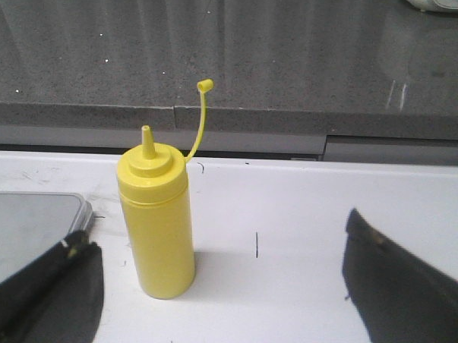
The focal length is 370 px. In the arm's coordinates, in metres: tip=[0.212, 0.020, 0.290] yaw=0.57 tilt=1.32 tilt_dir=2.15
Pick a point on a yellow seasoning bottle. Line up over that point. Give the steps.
Yellow seasoning bottle: pixel (151, 168)
Spot straight below the gripper: below the picture
Offset right in the picture ≈ -0.058 m
Offset up in the picture ≈ 0.164 m
Picture right, in the arm's axes = (cos(yaw), sin(yaw)) = (cos(0.57), sin(0.57)) = (0.842, 0.540)
Picture up, in the arm's axes = (-sin(yaw), cos(yaw)) = (-0.540, 0.842)
Move = offset right × picture right + offset up × picture up = -0.058 × (0.842, 0.540) + 0.164 × (-0.540, 0.842) = (-0.137, 0.107) m
New position = tip + move = (0.212, 0.020) + (-0.137, 0.107) = (0.075, 0.127) m
Distance to move = √((-0.137)² + 0.107²) = 0.174 m
Lined up to begin with (within 0.02 m)? 0.174 ≥ 0.02, so no
